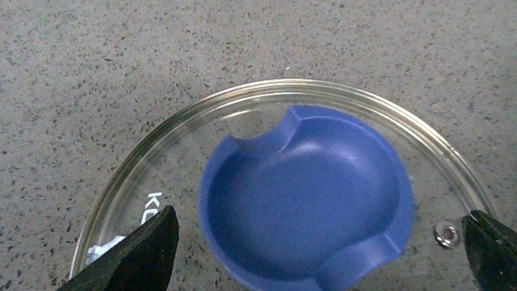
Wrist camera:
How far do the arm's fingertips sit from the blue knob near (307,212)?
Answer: 4 millimetres
